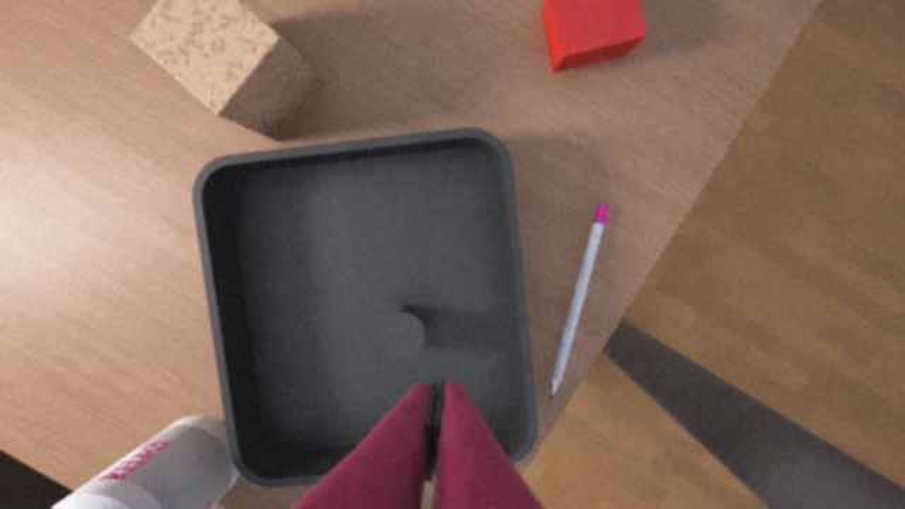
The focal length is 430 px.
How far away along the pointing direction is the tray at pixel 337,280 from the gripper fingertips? 14.8 cm
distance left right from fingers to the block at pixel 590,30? right: 8.5 cm
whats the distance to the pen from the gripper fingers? 16.9 cm
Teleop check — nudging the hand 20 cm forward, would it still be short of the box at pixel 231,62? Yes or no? no
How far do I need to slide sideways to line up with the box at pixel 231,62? left: 11.1 cm
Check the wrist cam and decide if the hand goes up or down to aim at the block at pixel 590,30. up
